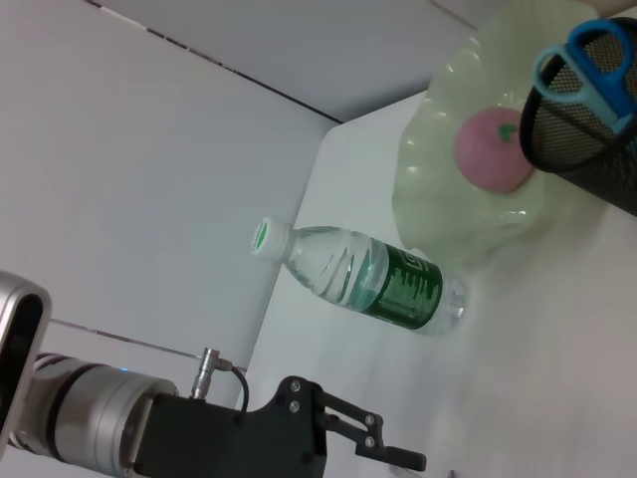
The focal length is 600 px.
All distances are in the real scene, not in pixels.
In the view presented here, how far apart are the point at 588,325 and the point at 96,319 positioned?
622 mm

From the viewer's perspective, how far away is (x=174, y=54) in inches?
32.05

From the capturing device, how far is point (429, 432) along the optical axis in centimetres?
47.4

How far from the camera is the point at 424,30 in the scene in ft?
1.857

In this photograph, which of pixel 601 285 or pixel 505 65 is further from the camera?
pixel 505 65

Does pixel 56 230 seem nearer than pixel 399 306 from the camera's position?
No

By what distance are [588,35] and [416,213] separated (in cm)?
22.5

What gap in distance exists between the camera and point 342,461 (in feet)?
1.857

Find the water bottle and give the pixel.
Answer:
(367,280)

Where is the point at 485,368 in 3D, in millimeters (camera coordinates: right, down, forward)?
(117, 94, 444)

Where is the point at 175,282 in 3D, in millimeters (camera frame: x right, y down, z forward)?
(-206, 58, 831)

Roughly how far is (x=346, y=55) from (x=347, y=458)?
1.394 ft

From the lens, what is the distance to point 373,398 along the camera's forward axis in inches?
21.91

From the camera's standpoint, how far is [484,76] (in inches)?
20.33

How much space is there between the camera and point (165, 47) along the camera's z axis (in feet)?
2.654

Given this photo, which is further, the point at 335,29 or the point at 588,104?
the point at 335,29

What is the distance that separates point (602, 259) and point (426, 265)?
133 millimetres

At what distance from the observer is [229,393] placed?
0.868 metres
